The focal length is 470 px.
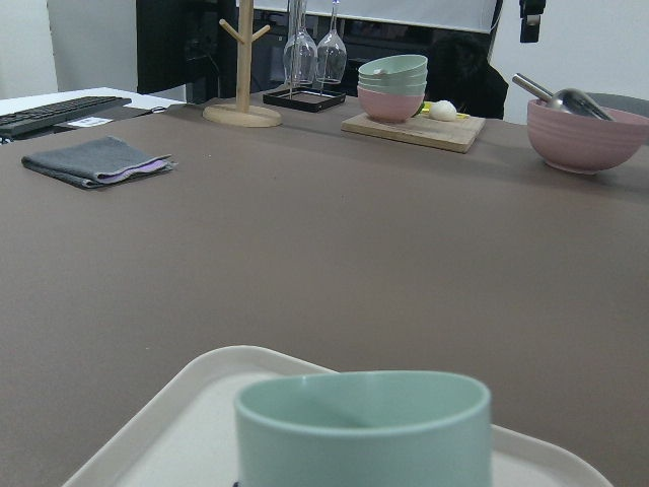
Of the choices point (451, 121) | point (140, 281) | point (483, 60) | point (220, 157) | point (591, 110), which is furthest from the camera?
point (483, 60)

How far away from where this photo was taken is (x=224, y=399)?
0.252 metres

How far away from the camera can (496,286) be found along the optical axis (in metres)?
0.402

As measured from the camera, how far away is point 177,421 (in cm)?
23.4

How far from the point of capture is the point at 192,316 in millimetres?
321

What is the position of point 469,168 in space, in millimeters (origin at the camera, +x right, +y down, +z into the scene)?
(225, -121, 737)

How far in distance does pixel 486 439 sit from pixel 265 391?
0.348ft

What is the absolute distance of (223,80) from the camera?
111.8 centimetres

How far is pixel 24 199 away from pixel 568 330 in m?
0.503

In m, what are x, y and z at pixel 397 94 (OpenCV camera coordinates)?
(0.133, -0.280, 0.874)

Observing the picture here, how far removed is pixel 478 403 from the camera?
0.240m

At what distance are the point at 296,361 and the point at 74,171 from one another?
15.08 inches

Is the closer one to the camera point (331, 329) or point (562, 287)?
point (331, 329)

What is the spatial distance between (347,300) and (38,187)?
36.1 centimetres

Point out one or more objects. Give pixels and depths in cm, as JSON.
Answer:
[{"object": "tray", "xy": [172, 435], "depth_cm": 22.7}]

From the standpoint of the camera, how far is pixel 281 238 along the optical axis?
443mm

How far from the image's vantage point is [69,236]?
40.4 cm

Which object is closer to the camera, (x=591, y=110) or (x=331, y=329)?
(x=331, y=329)
